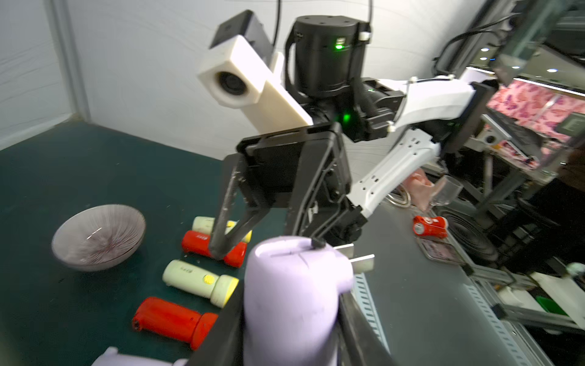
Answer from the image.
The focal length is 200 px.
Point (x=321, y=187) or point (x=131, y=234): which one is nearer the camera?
Going with point (x=321, y=187).
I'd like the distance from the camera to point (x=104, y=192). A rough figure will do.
Maybe 445 millimetres.
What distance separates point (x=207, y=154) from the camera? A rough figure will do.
Somewhere near 728 millimetres.
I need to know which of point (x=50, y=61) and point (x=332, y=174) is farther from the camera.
Point (x=50, y=61) sits farther back.
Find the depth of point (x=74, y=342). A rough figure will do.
Estimated at 268 millimetres.
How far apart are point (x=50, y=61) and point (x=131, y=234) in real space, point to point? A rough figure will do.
About 522 millimetres.
